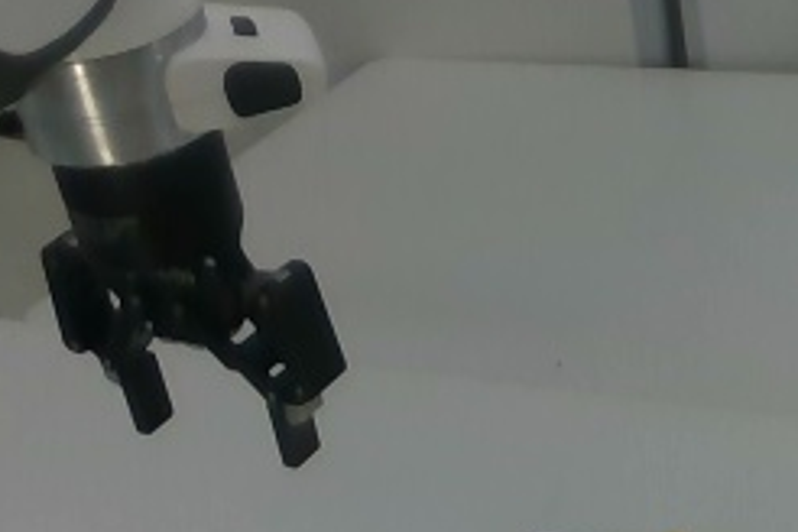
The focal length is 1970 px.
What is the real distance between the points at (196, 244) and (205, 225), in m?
0.010
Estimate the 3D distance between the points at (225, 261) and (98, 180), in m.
0.066
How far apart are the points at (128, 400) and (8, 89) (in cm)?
25.1
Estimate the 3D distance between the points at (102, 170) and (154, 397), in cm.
14.8
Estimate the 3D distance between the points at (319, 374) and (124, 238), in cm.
10.5
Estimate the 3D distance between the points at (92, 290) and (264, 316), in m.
0.119
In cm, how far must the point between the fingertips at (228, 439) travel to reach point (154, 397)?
4.7
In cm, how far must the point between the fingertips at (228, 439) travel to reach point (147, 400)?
4.7
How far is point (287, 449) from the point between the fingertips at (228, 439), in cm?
5.0
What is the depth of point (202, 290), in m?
0.891
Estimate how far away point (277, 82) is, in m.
0.842
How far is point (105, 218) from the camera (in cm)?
85.5
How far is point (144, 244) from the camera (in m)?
0.859
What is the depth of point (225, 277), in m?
0.883
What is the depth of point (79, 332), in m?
0.952
